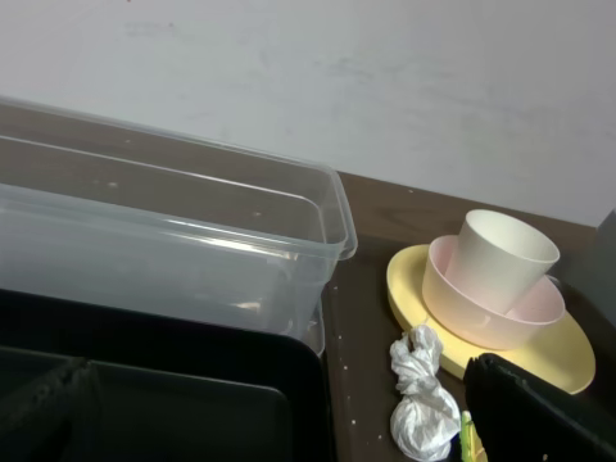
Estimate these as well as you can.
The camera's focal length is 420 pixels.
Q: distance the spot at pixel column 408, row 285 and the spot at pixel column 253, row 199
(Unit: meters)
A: 0.17 meters
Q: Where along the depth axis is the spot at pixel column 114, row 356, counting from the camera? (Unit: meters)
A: 0.26 meters
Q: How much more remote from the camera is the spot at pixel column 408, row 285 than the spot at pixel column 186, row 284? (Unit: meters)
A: 0.14 meters
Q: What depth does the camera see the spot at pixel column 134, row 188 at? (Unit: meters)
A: 0.36 meters
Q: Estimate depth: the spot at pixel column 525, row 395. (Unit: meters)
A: 0.08 meters
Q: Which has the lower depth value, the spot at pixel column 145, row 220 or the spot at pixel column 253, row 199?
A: the spot at pixel column 145, row 220
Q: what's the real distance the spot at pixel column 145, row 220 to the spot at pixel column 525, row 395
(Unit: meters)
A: 0.21 meters
